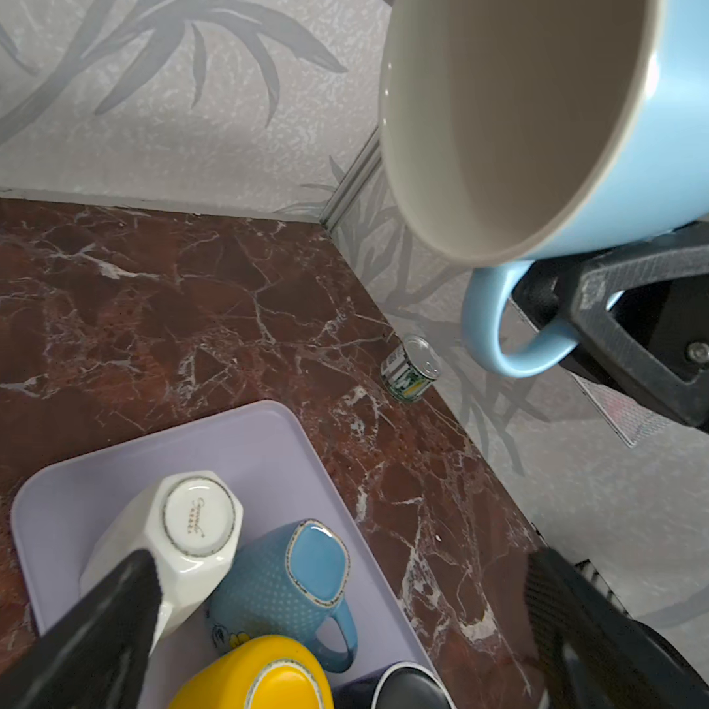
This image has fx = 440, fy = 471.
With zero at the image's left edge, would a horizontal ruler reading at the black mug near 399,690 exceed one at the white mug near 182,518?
yes

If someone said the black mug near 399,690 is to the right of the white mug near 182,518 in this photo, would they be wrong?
no

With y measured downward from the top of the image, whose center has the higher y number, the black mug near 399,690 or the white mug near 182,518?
the black mug

